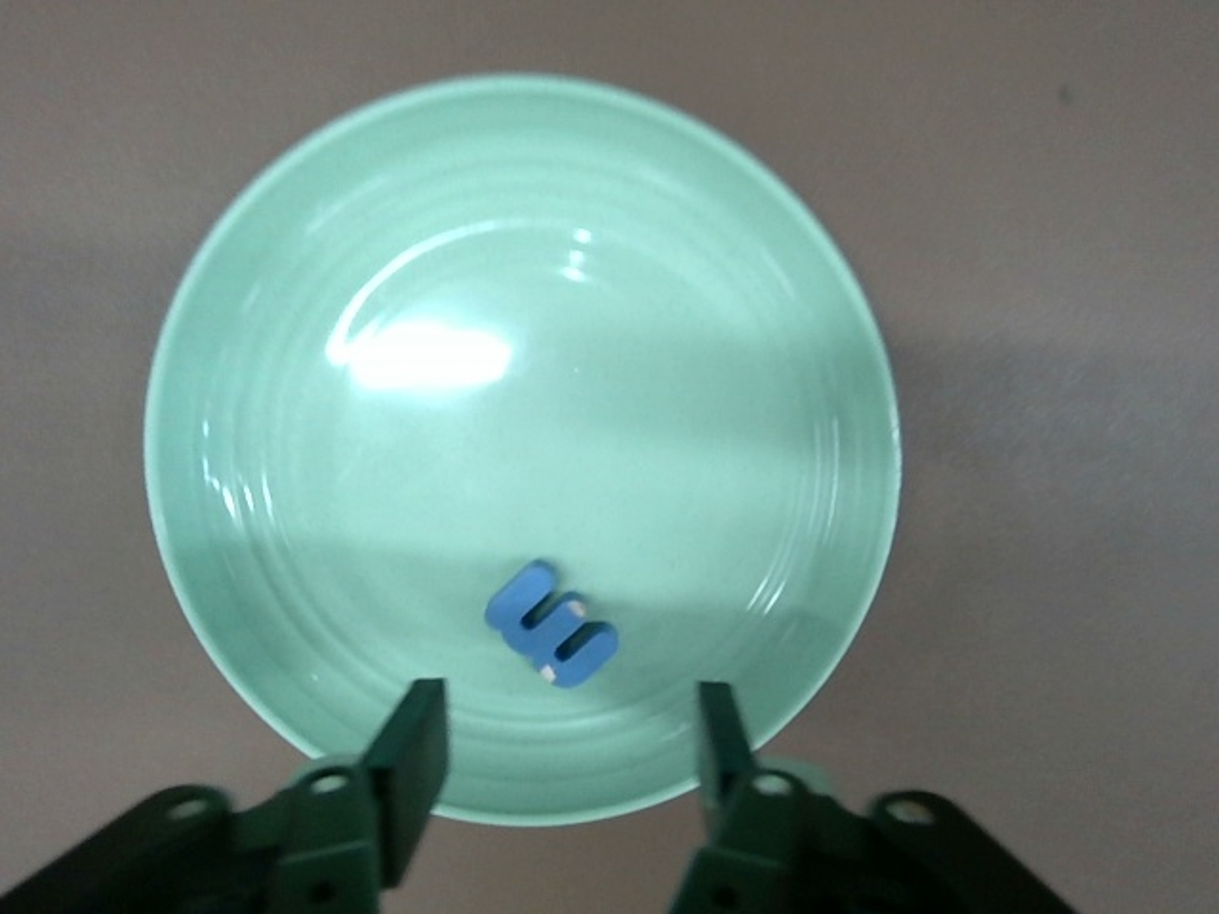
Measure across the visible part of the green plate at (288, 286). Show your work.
Actual size ≈ 19.8 cm
Edges: (177, 290), (869, 605)
Apparent size = √((869 − 177)² + (605 − 290)²) = 760 px
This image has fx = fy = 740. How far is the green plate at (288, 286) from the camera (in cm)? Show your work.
Depth = focal length × actual size / apparent size = 740 × 19.8 / 760 = 19.3 cm
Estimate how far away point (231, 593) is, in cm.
20.7
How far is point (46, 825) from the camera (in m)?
0.238
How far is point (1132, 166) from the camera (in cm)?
21.0
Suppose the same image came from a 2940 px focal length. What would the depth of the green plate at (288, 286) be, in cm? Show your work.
Depth = focal length × actual size / apparent size = 2940 × 19.8 / 760 = 76.6 cm
